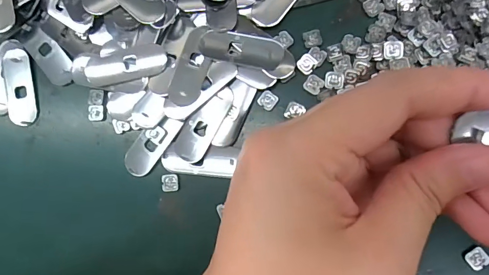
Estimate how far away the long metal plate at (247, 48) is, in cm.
21.6
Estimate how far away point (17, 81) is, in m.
0.237
